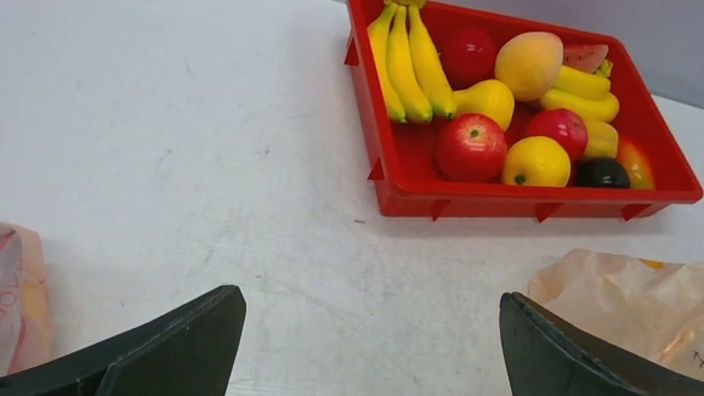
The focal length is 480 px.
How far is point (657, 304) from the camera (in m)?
0.37
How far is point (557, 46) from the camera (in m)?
0.58
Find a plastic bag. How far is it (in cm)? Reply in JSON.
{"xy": [697, 318], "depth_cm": 31.1}
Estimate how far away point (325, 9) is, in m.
0.65
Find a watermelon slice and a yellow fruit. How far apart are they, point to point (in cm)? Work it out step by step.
Watermelon slice: pixel (584, 57), depth ≈ 68.3 cm
Yellow fruit: pixel (529, 58), depth ≈ 56.9 cm
Offset across the image ≈ 12.3 cm
Depth offset = 68.3 - 56.9 = 11.4 cm
Total distance = √(offset across the image² + depth offset²) = √(12.3² + 11.4²) = 16.8 cm
